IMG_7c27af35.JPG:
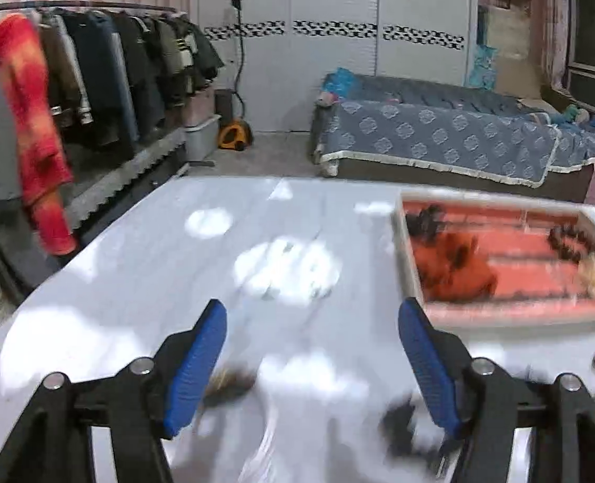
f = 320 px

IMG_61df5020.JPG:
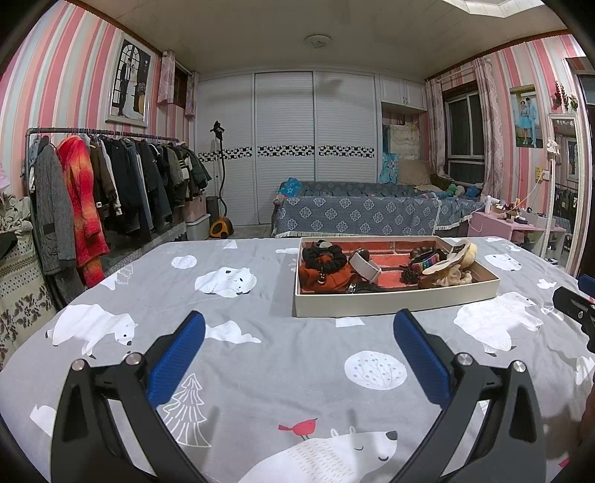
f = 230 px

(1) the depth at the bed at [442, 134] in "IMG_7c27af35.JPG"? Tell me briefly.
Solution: Approximately 1.372 m.
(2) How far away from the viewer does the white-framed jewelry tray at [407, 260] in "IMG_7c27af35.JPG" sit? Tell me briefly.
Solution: 0.297 m from the camera.
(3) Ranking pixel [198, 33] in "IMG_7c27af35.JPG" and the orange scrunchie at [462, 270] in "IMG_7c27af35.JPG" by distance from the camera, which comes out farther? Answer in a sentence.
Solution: Pixel [198, 33] in "IMG_7c27af35.JPG" is farther.
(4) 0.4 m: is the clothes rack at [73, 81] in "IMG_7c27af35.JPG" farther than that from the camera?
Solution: yep
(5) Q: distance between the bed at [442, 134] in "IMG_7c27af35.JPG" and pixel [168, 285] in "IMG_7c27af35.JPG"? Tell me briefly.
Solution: approx 1.450 m
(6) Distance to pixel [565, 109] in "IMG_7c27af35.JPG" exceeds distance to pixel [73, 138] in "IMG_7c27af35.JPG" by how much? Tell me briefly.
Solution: 0.679 m farther.
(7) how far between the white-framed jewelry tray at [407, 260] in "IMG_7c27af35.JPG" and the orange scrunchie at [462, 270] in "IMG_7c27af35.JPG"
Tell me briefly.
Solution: ~0.054 m
